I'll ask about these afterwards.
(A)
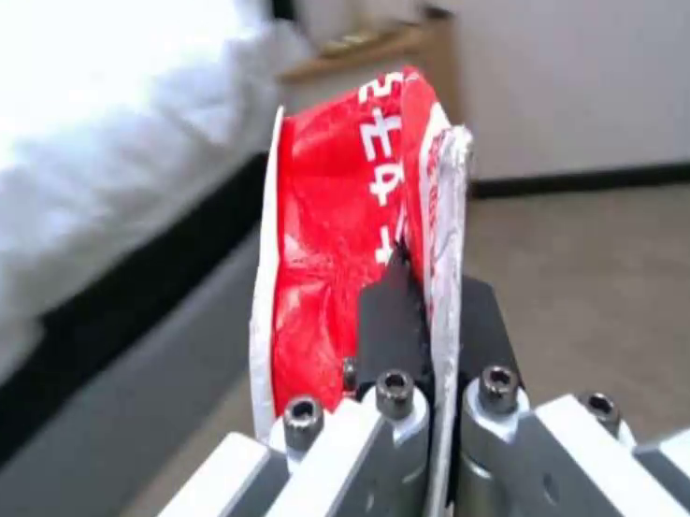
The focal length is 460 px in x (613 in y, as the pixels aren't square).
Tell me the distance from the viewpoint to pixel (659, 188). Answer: 116.9 centimetres
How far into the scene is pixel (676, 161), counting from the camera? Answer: 114.3 centimetres
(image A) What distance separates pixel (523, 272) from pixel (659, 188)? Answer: 45.6 centimetres
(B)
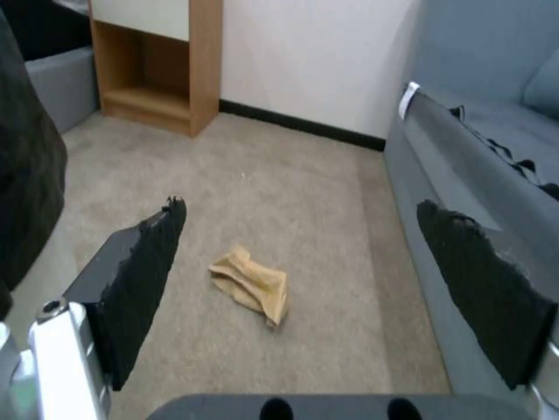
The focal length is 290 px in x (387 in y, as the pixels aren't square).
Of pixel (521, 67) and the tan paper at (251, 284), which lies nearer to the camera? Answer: the tan paper at (251, 284)
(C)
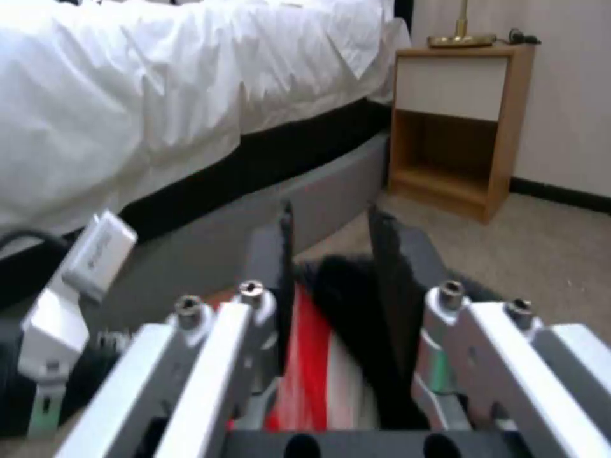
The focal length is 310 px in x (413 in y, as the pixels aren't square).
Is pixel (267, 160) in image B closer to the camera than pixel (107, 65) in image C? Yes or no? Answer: no
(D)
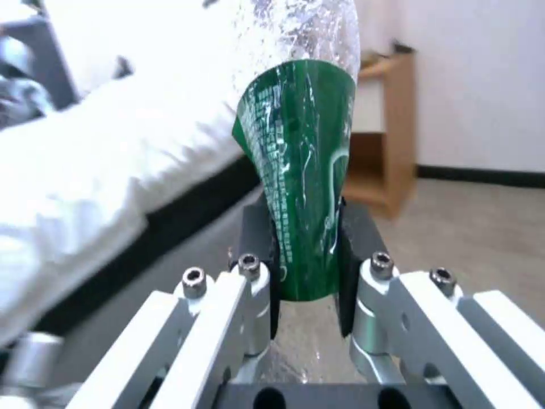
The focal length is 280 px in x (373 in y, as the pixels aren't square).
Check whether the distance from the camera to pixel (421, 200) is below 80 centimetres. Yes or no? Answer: no
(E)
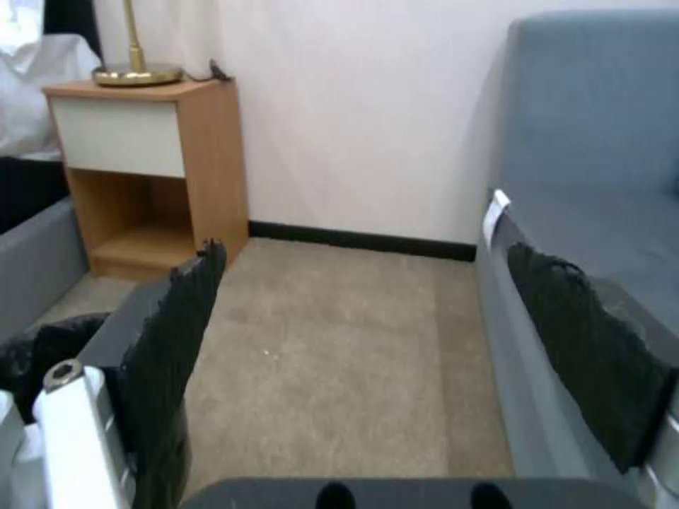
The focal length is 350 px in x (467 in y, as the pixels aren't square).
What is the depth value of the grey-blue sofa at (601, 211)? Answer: 69.4 centimetres
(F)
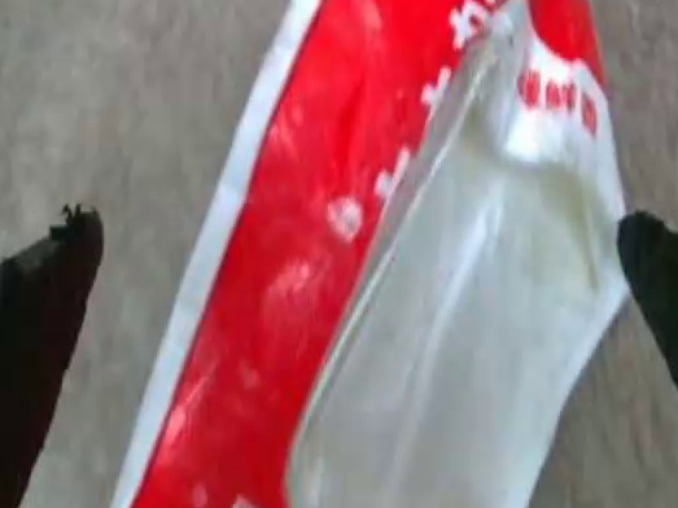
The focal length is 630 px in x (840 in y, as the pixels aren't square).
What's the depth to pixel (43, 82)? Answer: 19.6 centimetres
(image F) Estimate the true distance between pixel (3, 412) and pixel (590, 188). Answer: 12.3 centimetres
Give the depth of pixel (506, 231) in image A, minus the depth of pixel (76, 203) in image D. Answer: 60.1 centimetres
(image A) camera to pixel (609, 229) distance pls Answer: 110.3 centimetres
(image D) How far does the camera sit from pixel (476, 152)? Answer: 110.3 centimetres
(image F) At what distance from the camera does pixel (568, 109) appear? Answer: 14.3 centimetres
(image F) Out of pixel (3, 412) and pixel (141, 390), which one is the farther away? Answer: pixel (141, 390)
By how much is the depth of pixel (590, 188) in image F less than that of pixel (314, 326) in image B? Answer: 44.1 centimetres
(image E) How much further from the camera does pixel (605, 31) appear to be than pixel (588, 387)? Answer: 70.8 centimetres
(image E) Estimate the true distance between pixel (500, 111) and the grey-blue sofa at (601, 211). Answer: 35.7 centimetres
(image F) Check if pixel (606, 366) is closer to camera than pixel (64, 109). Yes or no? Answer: yes
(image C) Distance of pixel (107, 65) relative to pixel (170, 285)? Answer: 40.8 centimetres
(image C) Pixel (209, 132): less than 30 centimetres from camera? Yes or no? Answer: no
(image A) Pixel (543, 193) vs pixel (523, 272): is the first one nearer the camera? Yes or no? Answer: no
